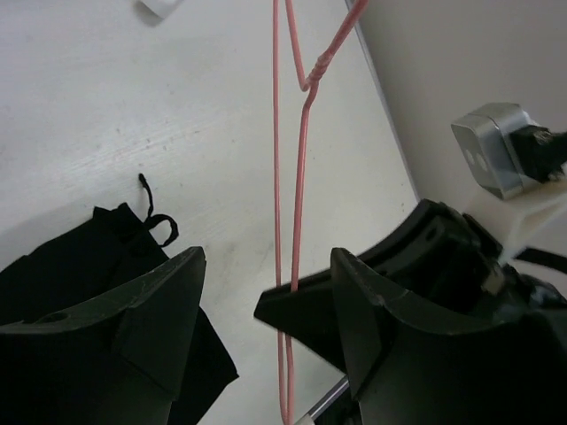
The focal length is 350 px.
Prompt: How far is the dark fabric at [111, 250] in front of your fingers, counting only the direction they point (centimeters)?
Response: 9.5

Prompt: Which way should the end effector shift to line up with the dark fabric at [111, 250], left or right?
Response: left

